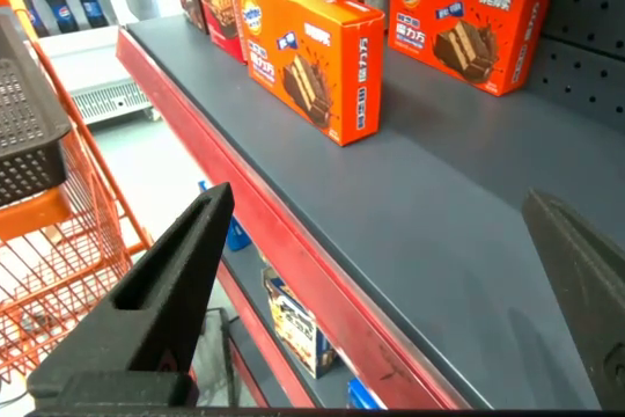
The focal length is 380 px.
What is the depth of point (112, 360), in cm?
6.4
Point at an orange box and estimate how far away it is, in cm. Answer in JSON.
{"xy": [472, 38], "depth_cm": 41.4}
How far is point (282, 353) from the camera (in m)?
0.61
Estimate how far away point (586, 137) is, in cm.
35.4
